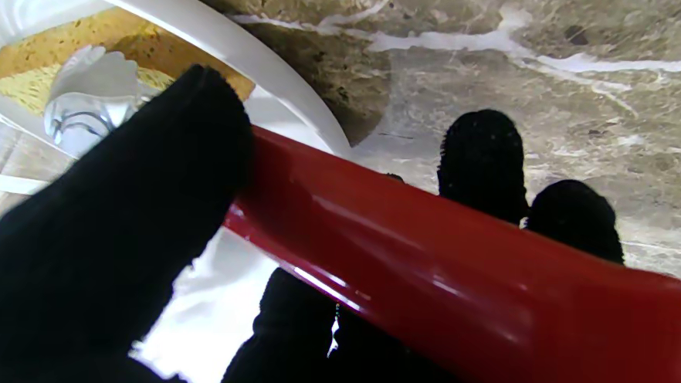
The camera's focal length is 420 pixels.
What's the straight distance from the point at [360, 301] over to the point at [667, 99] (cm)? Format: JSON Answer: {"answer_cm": 16.4}
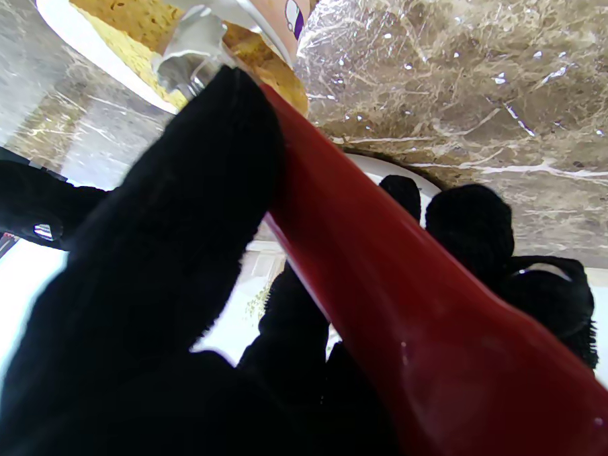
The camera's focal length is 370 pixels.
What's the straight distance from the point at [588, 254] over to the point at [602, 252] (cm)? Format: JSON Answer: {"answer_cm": 1.7}
